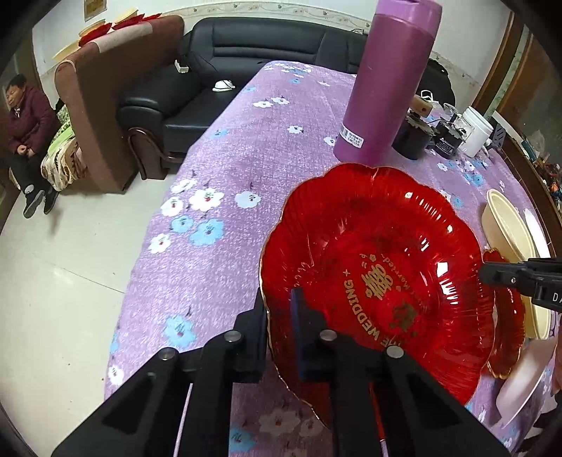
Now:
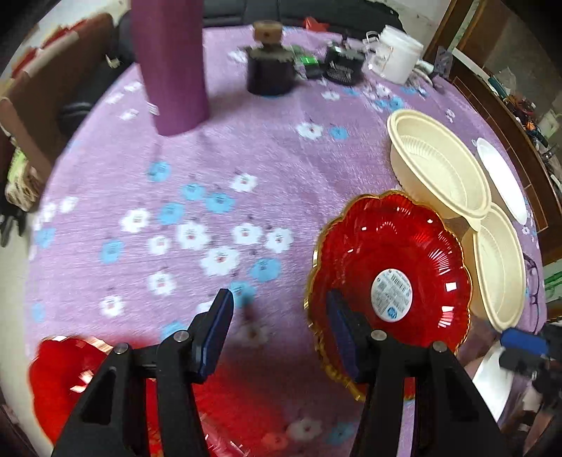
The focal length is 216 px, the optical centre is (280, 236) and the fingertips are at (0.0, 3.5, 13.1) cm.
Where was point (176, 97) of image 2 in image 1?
[378, 140]
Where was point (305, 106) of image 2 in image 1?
[435, 175]
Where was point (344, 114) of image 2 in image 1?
[455, 186]
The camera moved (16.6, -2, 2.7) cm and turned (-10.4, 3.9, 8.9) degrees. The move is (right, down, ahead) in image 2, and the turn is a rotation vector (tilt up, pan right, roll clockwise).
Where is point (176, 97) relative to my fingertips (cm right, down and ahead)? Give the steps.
Same point in image 1: (378, 140)
Lens distortion: too large to triangulate
Estimated depth ≈ 14.9 cm
Right of the camera ≈ -9.4 cm
Down from the camera ≈ -12.6 cm
From the fingertips = (right, down, depth) - fingertips = (-9.4, -12.6, 14.9) - (0.0, 3.5, 13.1) = (-9.4, -16.1, 1.8) cm
Between the fingers? no
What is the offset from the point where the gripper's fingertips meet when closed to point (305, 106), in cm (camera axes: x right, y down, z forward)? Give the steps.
Same point in image 1: (435, 175)
Lens distortion: too large to triangulate
Estimated depth ≈ 22.0 cm
Right of the camera ≈ 2.9 cm
Down from the camera ≈ -15.3 cm
From the fingertips = (right, down, depth) - fingertips = (2.9, -15.3, 22.0) - (0.0, 3.5, 13.1) = (2.9, -18.8, 8.9) cm
Between the fingers? no
